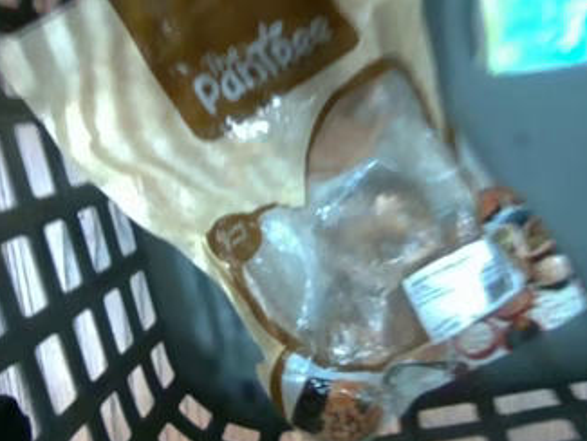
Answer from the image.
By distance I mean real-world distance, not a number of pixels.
Measured point to point, the spot at (67, 75) and the spot at (226, 80) are 55 millimetres apart.
Measured point to point, the spot at (100, 55) and the spot at (512, 76) are 171 millimetres apart.
Measured point to point, the spot at (275, 337) and the spot at (139, 402) are 62 millimetres apart.
